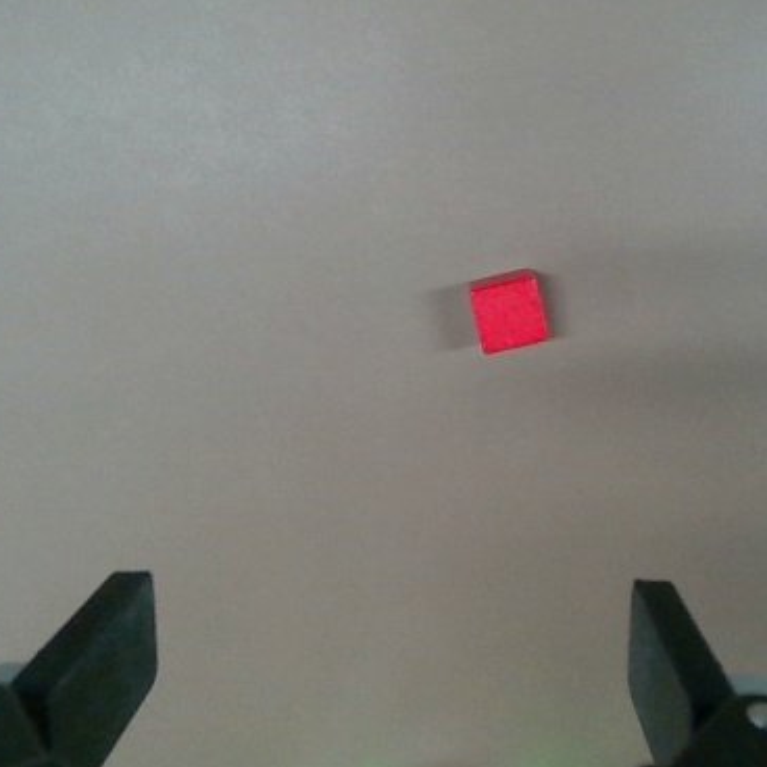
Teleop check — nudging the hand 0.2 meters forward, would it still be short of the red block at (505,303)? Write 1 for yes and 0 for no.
1
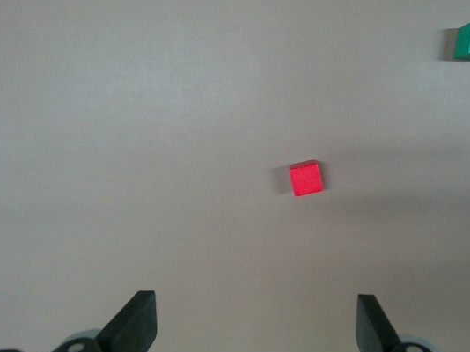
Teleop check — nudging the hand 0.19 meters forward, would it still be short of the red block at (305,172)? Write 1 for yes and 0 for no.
1
